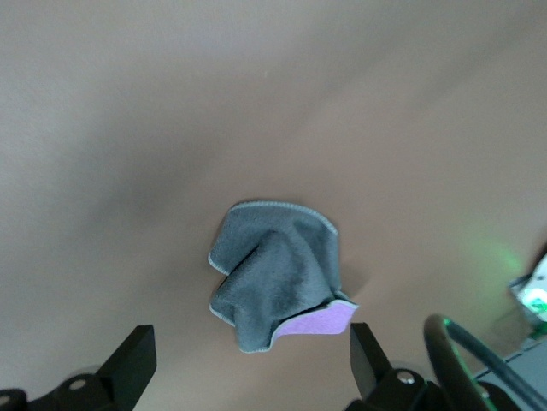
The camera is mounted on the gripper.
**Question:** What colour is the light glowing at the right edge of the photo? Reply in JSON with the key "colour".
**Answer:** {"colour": "green"}

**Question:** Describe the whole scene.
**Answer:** A small grey-blue cloth with a purple patch showing at one corner lies on a plain, pale surface. Black gripper parts reach in from the bottom of the view, with a dark cable beside them. At the right edge, part of a device glows green and casts a faint tint on the surface.

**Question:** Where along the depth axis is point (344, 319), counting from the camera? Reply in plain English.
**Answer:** Point (344, 319) is at a depth of 37.9 cm.

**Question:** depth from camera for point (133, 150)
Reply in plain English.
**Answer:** The camera is separated from point (133, 150) by 27.2 cm.

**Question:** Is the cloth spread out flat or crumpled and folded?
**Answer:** The cloth is crumpled, with parts of it folded over.

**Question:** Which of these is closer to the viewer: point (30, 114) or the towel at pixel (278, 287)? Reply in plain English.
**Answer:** From the camera's viewpoint, the closer of point (30, 114) and the towel at pixel (278, 287) is point (30, 114).

